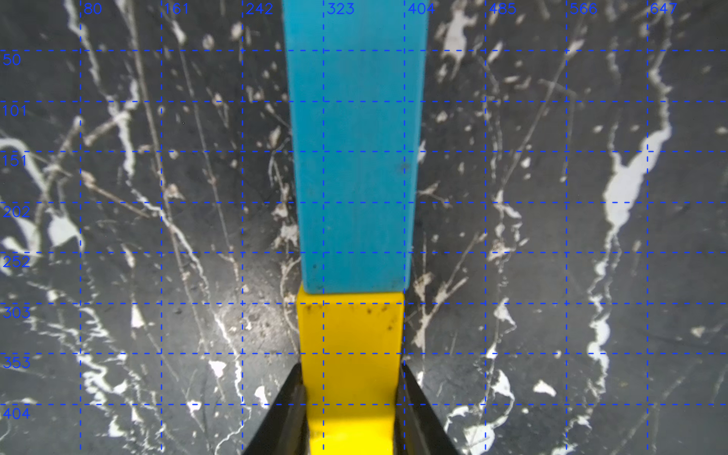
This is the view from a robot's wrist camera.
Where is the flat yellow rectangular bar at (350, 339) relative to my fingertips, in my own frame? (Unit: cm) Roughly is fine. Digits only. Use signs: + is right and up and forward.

(0, 3, -1)

